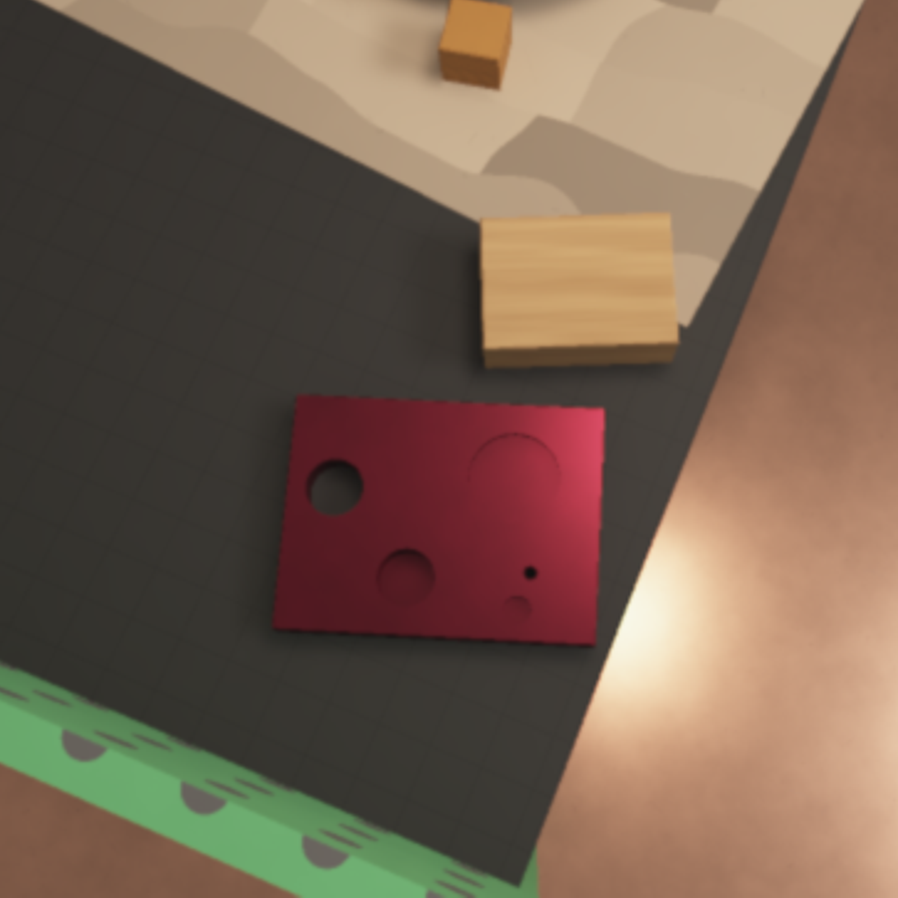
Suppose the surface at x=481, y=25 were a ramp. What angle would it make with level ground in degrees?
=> 0 degrees.
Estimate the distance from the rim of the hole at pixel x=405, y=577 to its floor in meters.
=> 0.014m.
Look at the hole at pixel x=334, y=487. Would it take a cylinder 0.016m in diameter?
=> Yep.
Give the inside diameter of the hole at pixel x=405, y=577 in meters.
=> 0.029m.
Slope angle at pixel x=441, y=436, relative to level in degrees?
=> 0 degrees.
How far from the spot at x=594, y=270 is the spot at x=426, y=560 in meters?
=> 0.173m.
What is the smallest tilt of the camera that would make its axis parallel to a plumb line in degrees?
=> 15 degrees.
